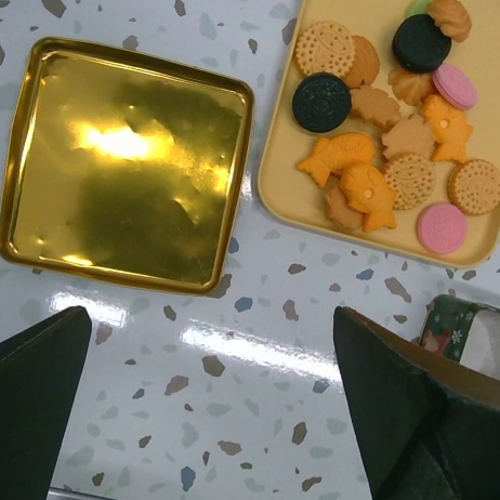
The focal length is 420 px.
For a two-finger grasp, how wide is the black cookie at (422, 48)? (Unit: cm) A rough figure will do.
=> My estimate is 5 cm.
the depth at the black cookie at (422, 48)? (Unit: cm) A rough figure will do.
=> 34 cm.
